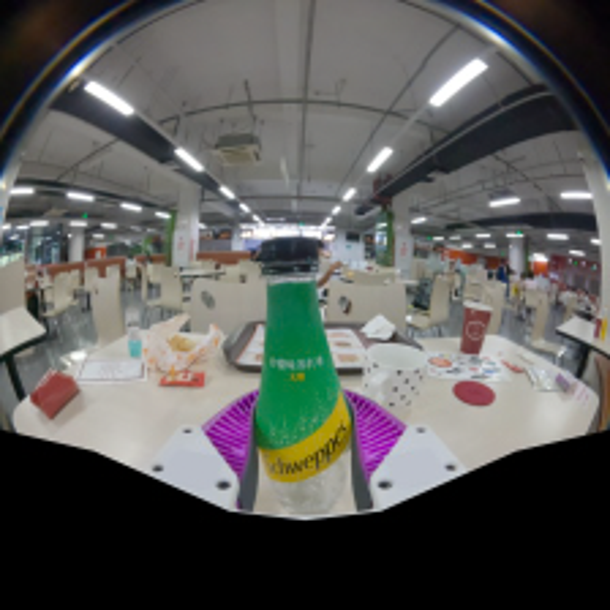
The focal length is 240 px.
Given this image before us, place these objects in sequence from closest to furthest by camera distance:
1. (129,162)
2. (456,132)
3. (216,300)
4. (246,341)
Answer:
(246,341) < (216,300) < (456,132) < (129,162)

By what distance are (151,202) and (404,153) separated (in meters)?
6.86

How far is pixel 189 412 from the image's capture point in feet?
0.89

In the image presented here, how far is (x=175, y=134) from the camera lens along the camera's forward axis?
303.9cm

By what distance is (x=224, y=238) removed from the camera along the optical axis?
705.0 centimetres

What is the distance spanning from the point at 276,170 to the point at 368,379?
6192 mm

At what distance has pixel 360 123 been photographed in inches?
124.55

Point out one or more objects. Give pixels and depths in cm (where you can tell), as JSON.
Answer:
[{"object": "red box", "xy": [55, 396]}, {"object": "green tray", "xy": [254, 347], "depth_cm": 52.9}, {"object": "small red dish", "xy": [475, 393], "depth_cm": 31.3}, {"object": "yellow label", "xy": [306, 456], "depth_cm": 9.1}, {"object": "white cup", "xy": [398, 360], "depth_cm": 33.5}, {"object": "white table", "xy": [137, 423], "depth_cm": 21.8}]

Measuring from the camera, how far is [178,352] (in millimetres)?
376

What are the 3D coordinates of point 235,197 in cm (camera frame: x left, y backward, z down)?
(188.7, -569.3, -282.6)

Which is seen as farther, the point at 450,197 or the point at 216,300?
the point at 450,197

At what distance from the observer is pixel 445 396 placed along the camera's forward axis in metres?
0.32

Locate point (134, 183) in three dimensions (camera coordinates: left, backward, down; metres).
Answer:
(4.757, -4.590, -3.320)

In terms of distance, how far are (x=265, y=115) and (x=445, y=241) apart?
6416 mm

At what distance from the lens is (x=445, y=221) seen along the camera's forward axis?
257.51 inches

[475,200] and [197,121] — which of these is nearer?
[197,121]

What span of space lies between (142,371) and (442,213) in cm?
798.0

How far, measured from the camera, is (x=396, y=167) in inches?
190.37
